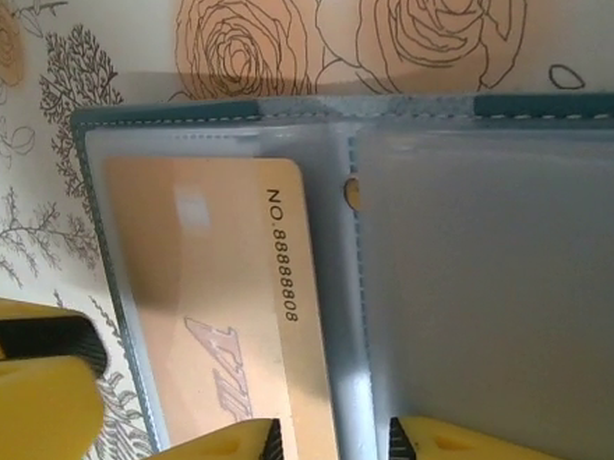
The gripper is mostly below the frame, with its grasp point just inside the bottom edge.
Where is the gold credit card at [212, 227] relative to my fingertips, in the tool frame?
2.3 cm to the left, 3.0 cm up and 2.3 cm forward

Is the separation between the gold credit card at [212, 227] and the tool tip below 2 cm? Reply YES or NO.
NO

